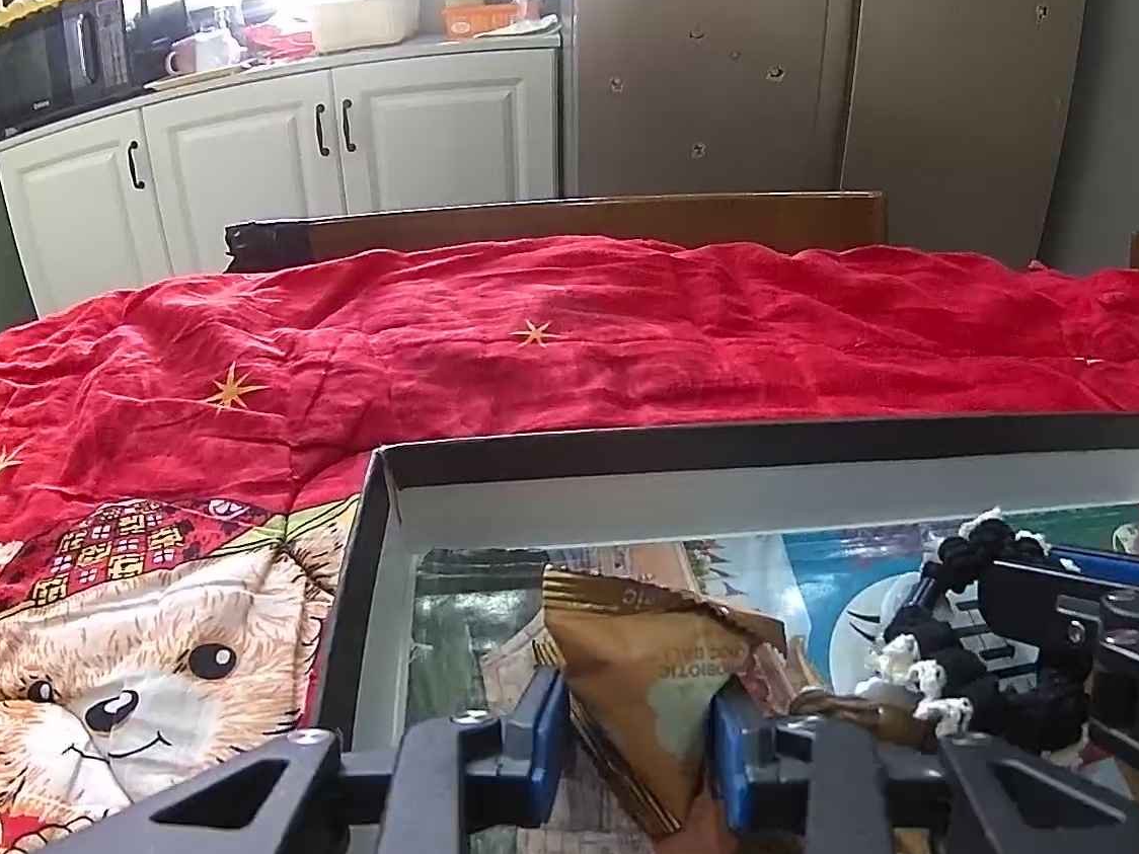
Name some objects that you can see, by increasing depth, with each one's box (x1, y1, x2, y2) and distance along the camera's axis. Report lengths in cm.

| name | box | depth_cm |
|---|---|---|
| wooden chair | [226, 192, 887, 273] | 48.2 |
| white mug | [166, 27, 242, 76] | 121.9 |
| white cabinet | [143, 71, 345, 274] | 129.8 |
| white cabinet | [331, 50, 556, 213] | 135.4 |

